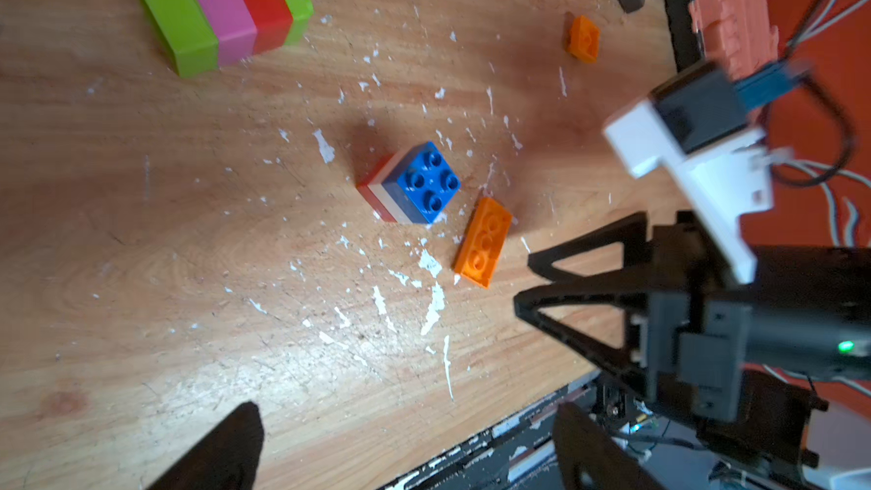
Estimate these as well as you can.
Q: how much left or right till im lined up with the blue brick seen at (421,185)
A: Right: 0.3 inches
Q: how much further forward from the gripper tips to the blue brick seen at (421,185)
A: Approx. 4.1 inches
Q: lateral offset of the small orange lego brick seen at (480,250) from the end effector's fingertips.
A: Right: 2.4 inches
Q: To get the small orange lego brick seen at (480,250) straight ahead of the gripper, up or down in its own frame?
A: Down
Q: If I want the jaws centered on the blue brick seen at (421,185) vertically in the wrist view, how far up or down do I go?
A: Up: 1.2 inches
